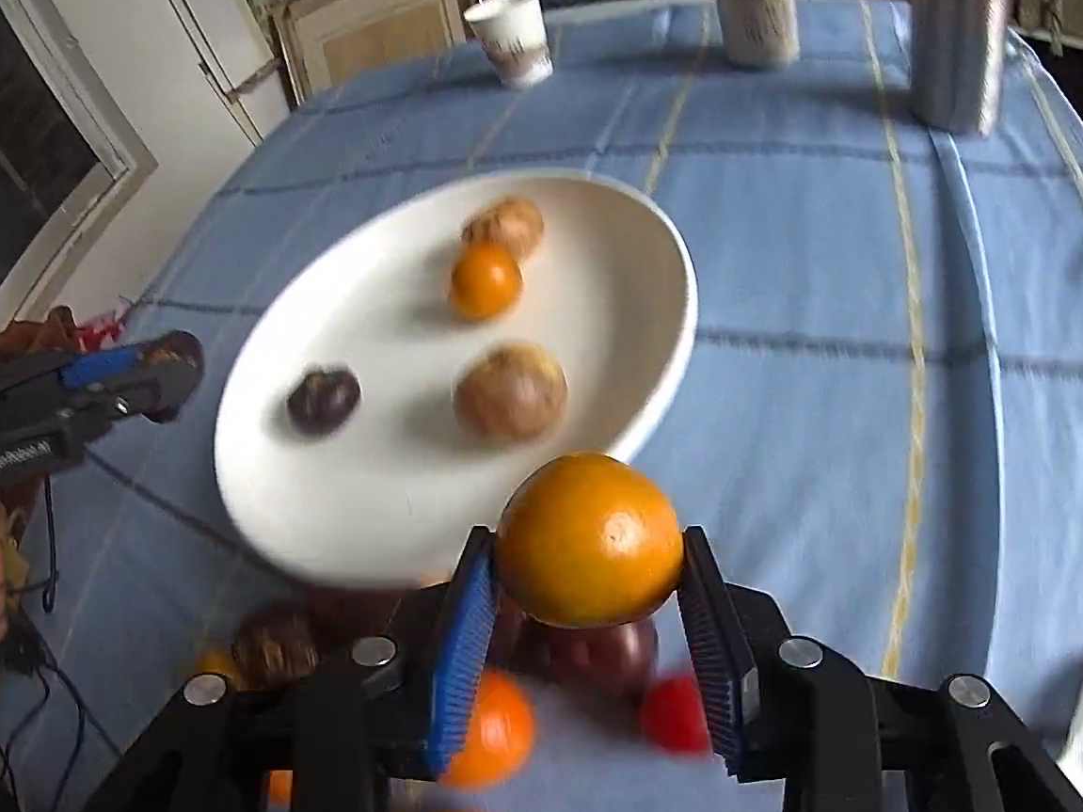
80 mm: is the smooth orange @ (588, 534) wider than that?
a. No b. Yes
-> a. No
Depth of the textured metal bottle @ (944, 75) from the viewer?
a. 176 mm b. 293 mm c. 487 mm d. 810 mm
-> b. 293 mm
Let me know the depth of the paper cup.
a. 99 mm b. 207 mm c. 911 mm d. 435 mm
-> d. 435 mm
